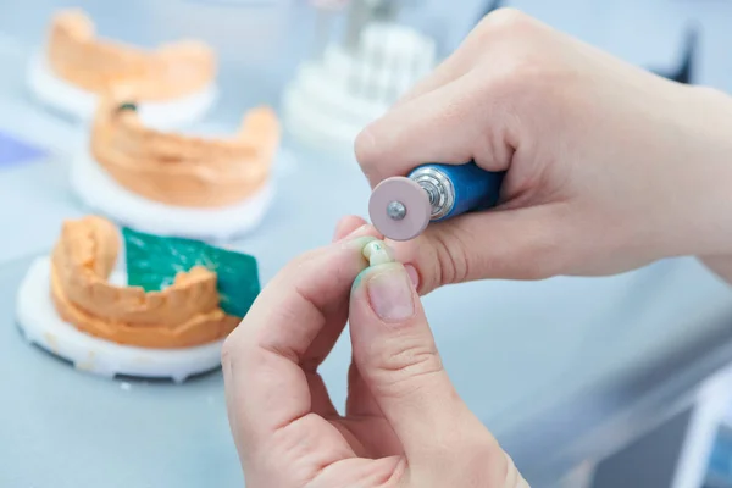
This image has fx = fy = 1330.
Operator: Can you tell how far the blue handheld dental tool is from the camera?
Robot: 16 inches
